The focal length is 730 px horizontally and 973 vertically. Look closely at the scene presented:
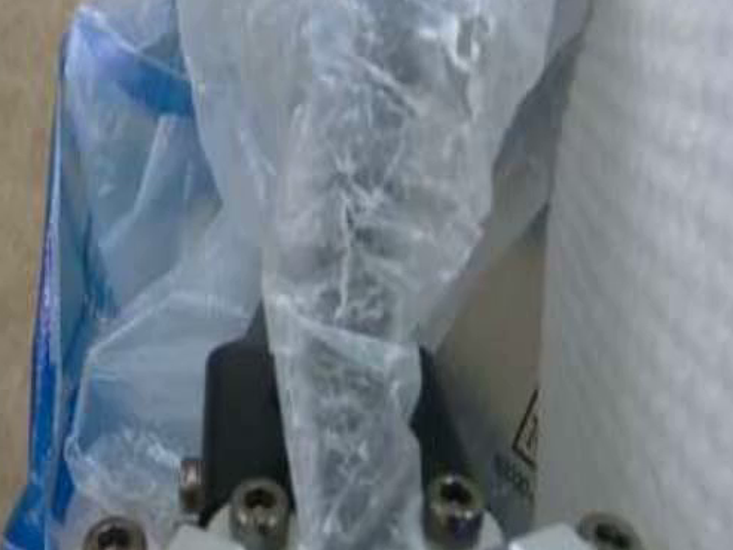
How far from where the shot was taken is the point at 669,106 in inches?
5.56

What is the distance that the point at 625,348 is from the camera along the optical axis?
152 mm

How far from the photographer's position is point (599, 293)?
0.533ft

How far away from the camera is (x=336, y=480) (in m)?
0.10

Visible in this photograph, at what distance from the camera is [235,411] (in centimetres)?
11.5

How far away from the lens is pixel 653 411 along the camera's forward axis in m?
0.14

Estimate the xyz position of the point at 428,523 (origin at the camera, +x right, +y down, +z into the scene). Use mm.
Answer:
(8, 26, 102)

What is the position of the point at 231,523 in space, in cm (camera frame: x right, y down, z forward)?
(-1.9, 2.6, 9.7)

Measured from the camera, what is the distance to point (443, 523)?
0.10 metres

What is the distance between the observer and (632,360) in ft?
0.49

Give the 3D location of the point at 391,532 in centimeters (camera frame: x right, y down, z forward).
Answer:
(0.3, 2.7, 9.9)

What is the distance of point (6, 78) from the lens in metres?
0.52
